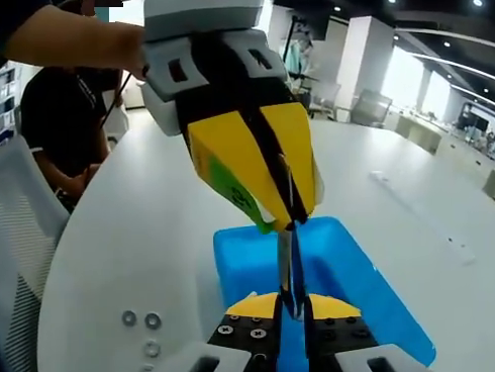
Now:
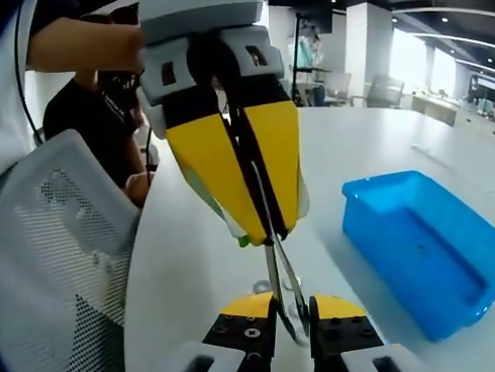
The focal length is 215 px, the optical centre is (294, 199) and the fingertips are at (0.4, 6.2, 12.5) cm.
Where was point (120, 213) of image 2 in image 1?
[50, 215]
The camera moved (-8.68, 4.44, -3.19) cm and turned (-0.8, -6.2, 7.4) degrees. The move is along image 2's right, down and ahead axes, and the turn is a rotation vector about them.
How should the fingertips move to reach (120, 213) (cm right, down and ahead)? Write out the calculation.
In image 1: (50, 215)
Lens distortion: too large to triangulate
Depth by eye ≈ 20.8 cm
Right of the camera ≈ -22.2 cm
Down from the camera ≈ 1.8 cm
From the fingertips = (right, down, depth) - fingertips = (-22.2, 1.8, 20.8) - (0.4, 6.2, 12.5) = (-22.6, -4.4, 8.3) cm
Between the fingers? no
